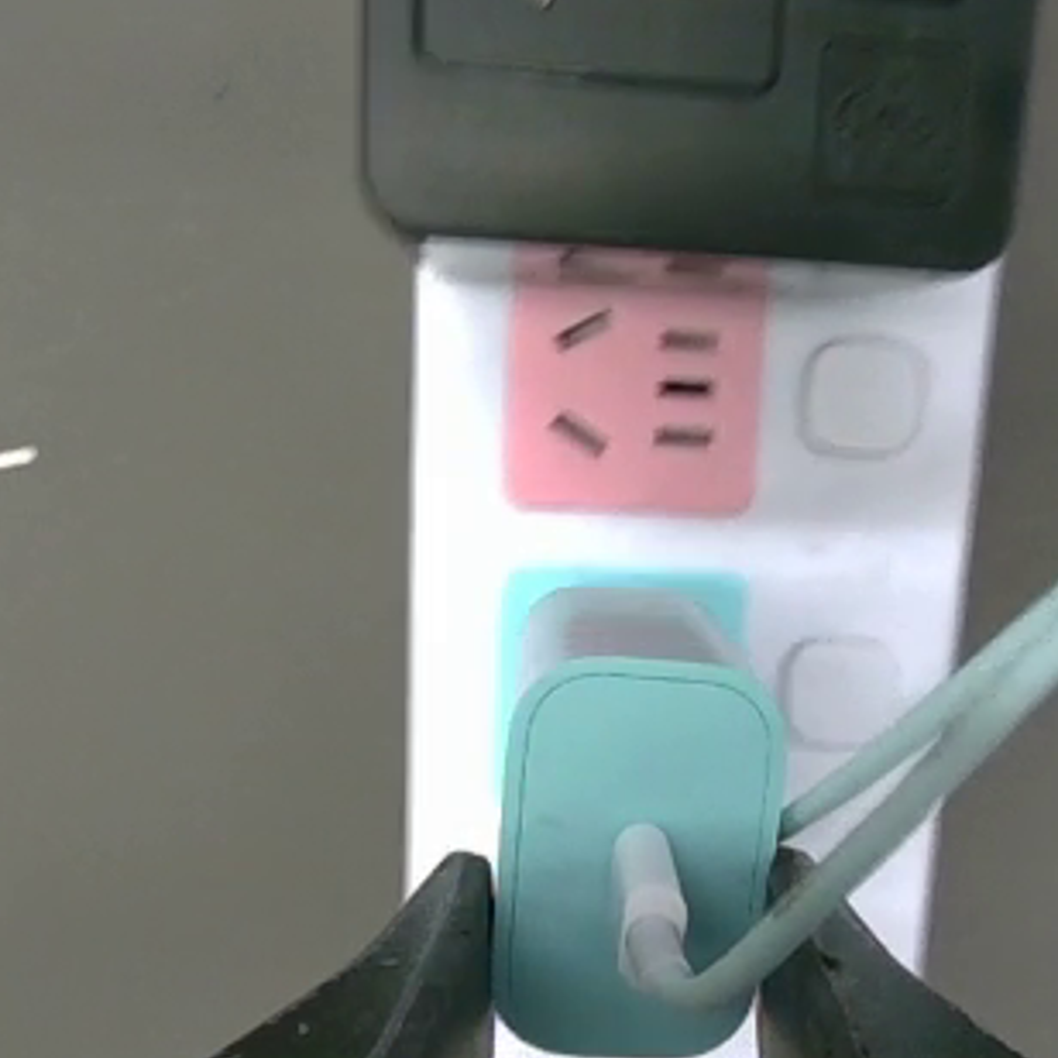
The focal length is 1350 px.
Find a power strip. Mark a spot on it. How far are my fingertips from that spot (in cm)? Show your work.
Where the fingertips would meet: pixel (632, 891), depth ≈ 14.9 cm
Power strip: pixel (791, 492), depth ≈ 18.5 cm
Forward = object depth − fingertip depth = 18.5 − 14.9 = 3.6 cm
Right of the fingertips ≈ 2.1 cm
Down from the fingertips ≈ -5.0 cm
Distance = √(forward² + right² + down²) = √(3.6² + 2.1² + (-5.0)²) = 6.5 cm
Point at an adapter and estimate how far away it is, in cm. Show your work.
Location: (723, 63)
Edge pixels: (365, 72), (1028, 72)
Size in pixels = 1028 − 365 = 663 px
Real size ≈ 5.8 cm
Distance from the camera = focal length × real size ÷ size in pixels = 1350 × 5.8 ÷ 663 = 11.8 cm
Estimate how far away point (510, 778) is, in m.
0.130
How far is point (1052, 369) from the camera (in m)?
0.217
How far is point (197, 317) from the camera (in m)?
0.198
